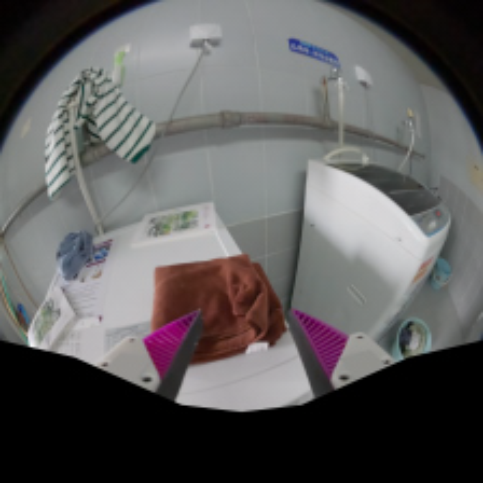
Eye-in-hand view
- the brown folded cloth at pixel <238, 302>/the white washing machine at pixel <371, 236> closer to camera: brown folded cloth
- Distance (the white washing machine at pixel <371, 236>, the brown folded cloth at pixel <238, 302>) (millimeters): 384
